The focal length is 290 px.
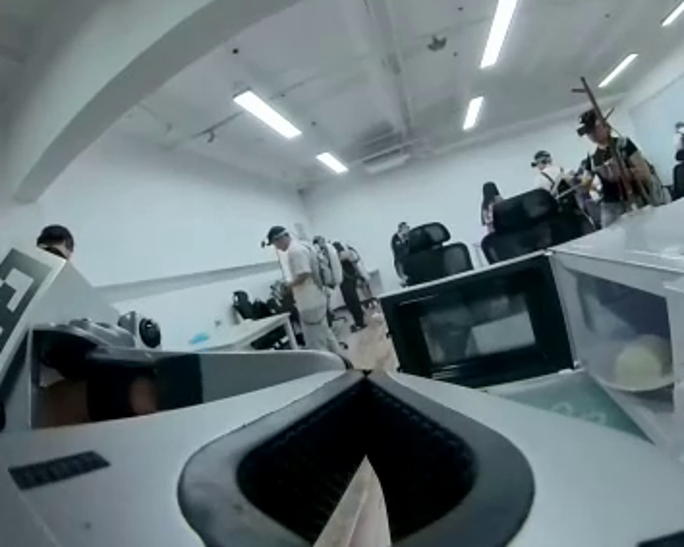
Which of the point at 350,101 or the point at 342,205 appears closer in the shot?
the point at 350,101

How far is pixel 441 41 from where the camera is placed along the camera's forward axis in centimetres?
231.7

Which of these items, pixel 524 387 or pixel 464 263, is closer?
pixel 524 387

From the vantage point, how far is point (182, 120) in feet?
10.454

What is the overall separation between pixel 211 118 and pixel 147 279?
2136mm

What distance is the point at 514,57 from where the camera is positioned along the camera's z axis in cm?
319.8

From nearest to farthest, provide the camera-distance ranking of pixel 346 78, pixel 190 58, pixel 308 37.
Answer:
1. pixel 190 58
2. pixel 308 37
3. pixel 346 78

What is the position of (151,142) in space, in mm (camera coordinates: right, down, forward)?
(-2419, -1548, 3121)

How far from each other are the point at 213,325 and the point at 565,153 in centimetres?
617.5

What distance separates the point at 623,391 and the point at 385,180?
17.145ft

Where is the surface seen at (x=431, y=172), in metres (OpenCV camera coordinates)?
(1.610, -1.795, 4.874)

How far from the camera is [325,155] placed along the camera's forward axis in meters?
4.975

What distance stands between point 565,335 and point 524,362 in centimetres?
9.6

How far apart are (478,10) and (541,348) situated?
3.961 meters

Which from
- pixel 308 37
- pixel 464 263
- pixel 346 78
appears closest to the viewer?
pixel 464 263

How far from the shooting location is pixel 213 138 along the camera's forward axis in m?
3.629

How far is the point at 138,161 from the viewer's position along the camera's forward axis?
2.925 meters

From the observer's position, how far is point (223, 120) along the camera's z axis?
3428 millimetres

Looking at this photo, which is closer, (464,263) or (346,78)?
(464,263)

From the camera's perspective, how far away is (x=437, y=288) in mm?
556

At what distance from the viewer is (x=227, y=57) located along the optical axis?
8.118 feet

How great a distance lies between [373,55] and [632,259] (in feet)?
12.412

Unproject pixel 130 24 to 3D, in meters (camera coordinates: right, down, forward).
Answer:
(-1.075, -1.143, 0.955)
